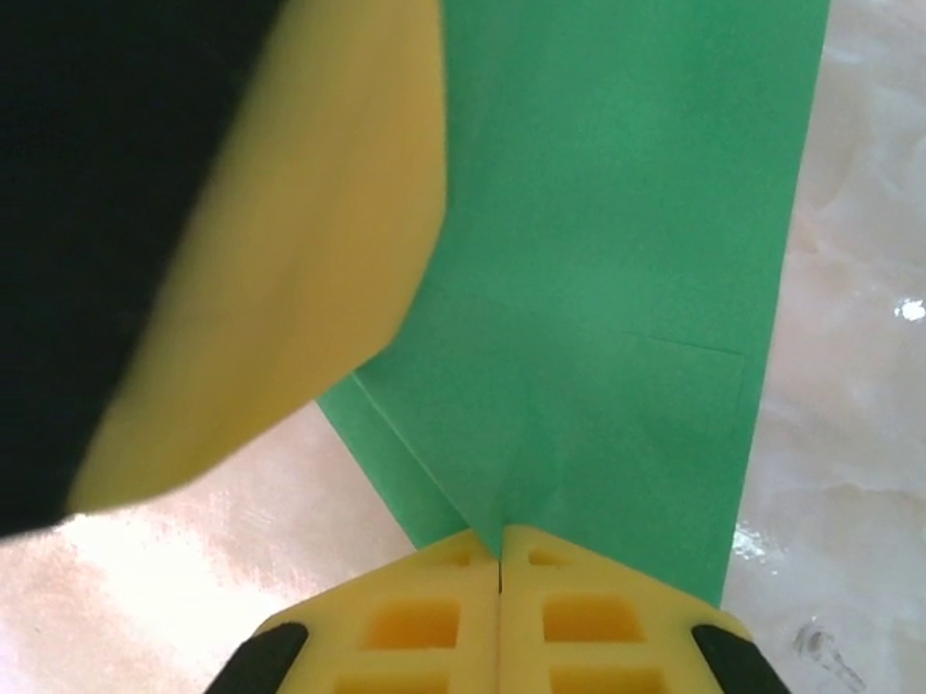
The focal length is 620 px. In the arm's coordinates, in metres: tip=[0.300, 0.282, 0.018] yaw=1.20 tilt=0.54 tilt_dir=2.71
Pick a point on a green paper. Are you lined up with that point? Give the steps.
Green paper: pixel (566, 382)
Where the gripper would land: (500, 537)
Gap right in the image ≈ 0.011 m
Gap up in the image ≈ 0.026 m
Image right, in the arm's axes = (cos(yaw), sin(yaw)) = (cos(1.20), sin(1.20)) = (0.362, 0.932)
Image up, in the arm's axes = (-sin(yaw), cos(yaw)) = (-0.932, 0.362)
Move = gap right · image right + gap up · image up = 0.011 · (0.362, 0.932) + 0.026 · (-0.932, 0.362) = (-0.020, 0.020) m
New position = tip + move = (0.300, 0.282) + (-0.020, 0.020) = (0.280, 0.302) m
Distance to move = √((-0.020)² + 0.020²) = 0.028 m
Lined up (within 0.02 m)? 0.028 ≥ 0.02, so no
